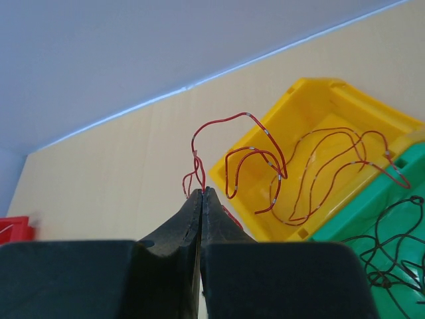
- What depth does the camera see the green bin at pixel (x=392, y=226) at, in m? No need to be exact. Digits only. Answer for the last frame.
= 0.24
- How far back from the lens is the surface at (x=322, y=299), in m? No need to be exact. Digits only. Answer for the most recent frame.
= 0.03
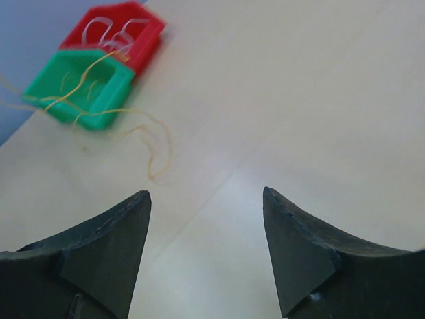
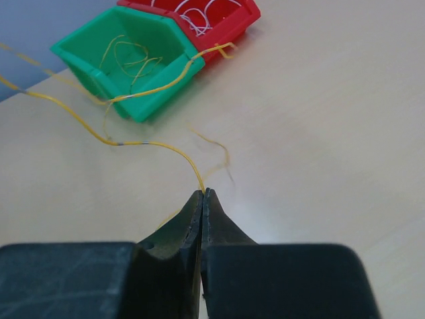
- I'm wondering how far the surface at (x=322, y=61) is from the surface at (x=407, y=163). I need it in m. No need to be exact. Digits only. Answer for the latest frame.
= 0.16
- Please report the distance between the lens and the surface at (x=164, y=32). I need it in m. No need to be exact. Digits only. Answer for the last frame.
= 0.32
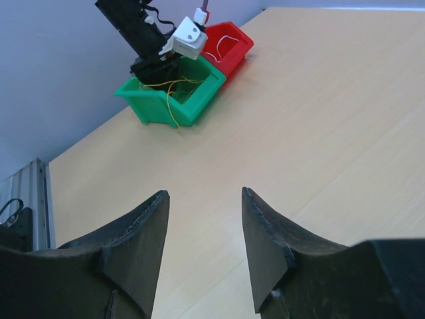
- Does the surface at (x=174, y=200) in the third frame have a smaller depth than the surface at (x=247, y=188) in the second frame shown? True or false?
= True.
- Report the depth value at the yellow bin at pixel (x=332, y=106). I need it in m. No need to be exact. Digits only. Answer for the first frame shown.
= 0.30
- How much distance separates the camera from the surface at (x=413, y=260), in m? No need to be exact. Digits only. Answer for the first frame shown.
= 0.22
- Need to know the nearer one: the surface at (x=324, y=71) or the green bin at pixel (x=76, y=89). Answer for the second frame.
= surface at (x=324, y=71)
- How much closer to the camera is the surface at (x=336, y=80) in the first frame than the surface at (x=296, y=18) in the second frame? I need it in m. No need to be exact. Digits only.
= 0.13
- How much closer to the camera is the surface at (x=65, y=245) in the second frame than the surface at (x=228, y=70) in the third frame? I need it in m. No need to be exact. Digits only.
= 0.29
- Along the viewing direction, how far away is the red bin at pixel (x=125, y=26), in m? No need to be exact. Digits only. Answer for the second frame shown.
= 0.53
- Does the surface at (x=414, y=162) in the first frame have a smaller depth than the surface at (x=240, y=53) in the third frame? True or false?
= True.
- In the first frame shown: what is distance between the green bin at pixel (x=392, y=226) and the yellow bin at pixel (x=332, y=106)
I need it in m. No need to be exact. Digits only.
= 0.14
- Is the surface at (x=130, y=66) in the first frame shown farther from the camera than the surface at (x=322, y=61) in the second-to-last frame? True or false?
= True.
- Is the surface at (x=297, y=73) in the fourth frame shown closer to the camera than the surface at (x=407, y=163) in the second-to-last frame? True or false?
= False.
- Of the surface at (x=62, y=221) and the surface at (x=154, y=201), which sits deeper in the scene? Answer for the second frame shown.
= surface at (x=62, y=221)
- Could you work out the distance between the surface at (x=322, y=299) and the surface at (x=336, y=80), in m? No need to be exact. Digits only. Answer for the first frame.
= 0.30
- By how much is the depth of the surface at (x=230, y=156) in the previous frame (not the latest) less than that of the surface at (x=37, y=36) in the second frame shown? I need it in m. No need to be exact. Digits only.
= 0.31
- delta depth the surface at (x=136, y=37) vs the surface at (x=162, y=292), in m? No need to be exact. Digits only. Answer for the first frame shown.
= 0.35
